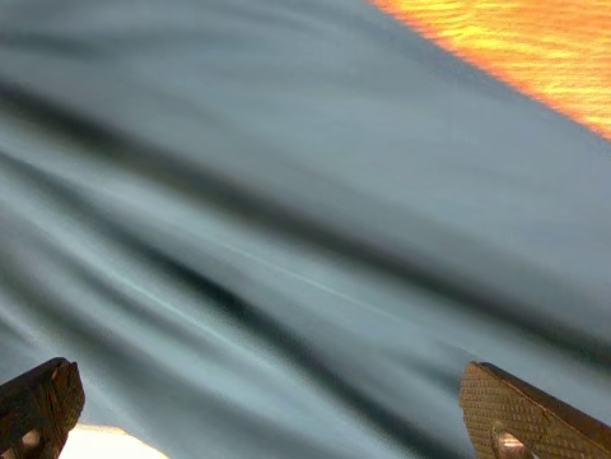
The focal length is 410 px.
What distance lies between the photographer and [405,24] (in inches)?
7.48

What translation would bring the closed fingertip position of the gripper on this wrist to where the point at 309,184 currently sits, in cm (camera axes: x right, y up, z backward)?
(1.0, 5.7, -11.3)

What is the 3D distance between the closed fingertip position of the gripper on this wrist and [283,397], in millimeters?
149

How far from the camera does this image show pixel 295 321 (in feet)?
0.73

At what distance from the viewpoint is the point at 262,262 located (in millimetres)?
218

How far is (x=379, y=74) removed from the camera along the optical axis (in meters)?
0.20

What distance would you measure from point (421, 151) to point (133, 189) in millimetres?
150

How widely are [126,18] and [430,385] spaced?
0.805 ft

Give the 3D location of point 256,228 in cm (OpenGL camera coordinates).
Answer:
(-2.6, 0.0, -21.5)

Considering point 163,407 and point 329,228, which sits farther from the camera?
point 163,407

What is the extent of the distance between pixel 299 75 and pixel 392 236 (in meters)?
0.09

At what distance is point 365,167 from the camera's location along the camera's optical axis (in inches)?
8.02

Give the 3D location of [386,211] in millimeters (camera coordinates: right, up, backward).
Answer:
(39, 9, -207)

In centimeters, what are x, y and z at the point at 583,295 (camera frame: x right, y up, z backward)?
(13.0, -3.1, -20.4)

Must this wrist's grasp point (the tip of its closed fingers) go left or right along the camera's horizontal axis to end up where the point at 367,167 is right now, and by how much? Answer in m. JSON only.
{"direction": "right", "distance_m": 0.038}

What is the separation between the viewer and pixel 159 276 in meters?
0.23

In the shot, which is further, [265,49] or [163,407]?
[163,407]

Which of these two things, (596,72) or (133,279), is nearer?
(596,72)

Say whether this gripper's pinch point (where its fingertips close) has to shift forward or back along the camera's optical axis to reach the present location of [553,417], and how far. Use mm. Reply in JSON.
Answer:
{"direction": "back", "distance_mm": 24}

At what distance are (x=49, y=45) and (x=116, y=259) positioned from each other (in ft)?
0.40

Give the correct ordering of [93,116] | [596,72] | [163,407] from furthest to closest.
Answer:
[163,407], [93,116], [596,72]

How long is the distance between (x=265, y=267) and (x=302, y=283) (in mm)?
21

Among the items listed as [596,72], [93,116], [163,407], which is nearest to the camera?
[596,72]

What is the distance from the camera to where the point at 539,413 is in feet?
0.24

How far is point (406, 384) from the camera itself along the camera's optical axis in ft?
0.73

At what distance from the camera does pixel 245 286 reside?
0.727 ft
